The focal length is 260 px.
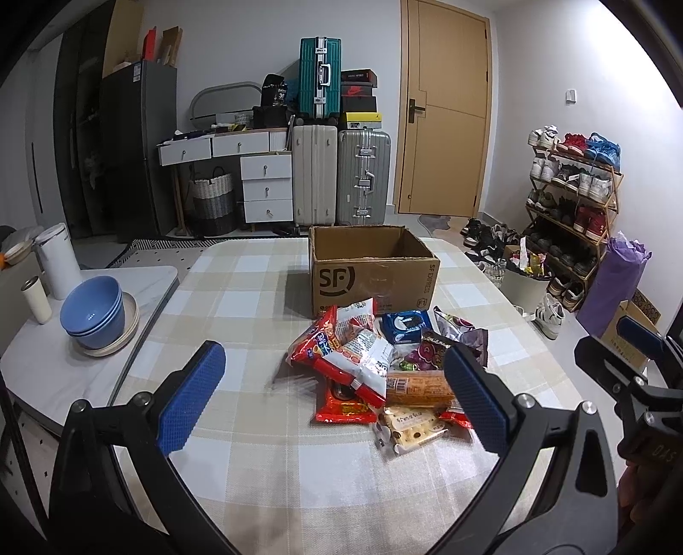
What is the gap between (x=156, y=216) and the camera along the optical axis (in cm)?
194.9

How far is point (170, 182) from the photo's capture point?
204.4 centimetres

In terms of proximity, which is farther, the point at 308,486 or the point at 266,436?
the point at 266,436

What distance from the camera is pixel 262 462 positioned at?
250 mm

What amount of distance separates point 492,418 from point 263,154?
7.252 ft

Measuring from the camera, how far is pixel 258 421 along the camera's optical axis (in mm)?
305

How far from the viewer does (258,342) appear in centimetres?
44.5

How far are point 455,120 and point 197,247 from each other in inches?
117.69

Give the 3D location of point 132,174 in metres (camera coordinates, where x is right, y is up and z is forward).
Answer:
(-1.893, 0.907, 1.774)

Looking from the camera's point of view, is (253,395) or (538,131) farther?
(538,131)

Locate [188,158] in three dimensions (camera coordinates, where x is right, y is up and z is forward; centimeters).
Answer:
(-125.6, 97.0, 184.8)

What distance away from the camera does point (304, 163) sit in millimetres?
1999

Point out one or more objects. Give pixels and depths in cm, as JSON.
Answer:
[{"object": "open cardboard box", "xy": [371, 278], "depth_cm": 48.3}, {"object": "worktop", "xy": [238, 298], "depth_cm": 55.8}, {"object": "blue biscuit pack", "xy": [406, 325], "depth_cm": 45.9}]

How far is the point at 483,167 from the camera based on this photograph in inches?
102.98

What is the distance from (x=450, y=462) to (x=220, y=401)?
33.1 cm

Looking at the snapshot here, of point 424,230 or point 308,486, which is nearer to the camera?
point 308,486

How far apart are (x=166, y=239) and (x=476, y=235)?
3053mm

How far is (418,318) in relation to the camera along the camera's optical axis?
0.472 m
